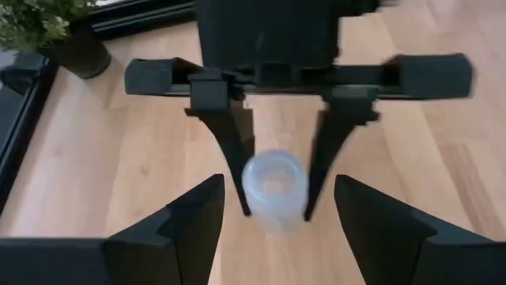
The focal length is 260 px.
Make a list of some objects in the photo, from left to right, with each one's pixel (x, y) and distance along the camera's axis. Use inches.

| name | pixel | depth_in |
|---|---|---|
| green potted plant | [58, 30] | 11.5 |
| black frame | [125, 17] | 17.6 |

